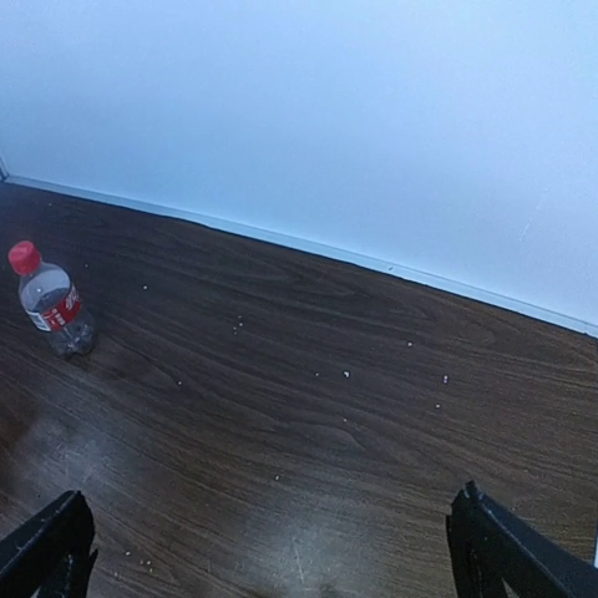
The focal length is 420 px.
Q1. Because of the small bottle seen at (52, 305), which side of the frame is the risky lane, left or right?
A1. left

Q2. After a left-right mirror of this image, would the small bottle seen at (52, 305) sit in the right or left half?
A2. right

